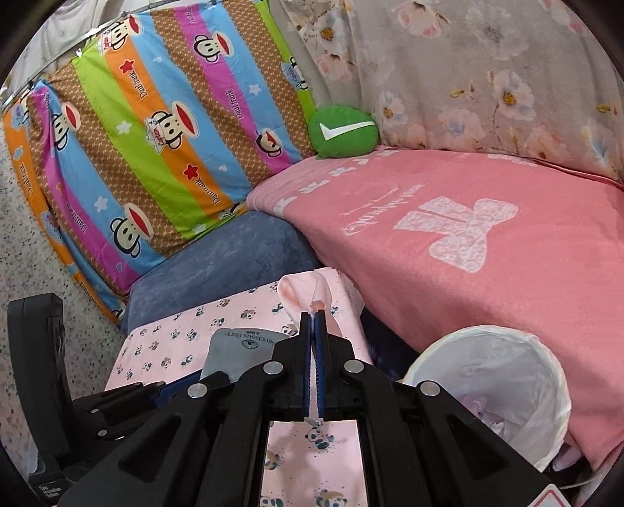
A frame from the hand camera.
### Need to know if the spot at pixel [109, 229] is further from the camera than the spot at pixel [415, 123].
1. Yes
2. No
2

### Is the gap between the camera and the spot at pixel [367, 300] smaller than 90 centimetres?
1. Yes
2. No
1

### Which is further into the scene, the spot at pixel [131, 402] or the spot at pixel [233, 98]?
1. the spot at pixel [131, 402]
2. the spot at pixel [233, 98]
2

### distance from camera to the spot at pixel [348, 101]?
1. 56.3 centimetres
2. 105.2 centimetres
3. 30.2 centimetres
2

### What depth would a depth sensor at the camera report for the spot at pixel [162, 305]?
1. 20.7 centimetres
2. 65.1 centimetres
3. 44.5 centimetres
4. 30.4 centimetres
2

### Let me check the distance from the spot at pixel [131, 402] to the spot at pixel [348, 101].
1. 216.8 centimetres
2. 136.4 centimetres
2

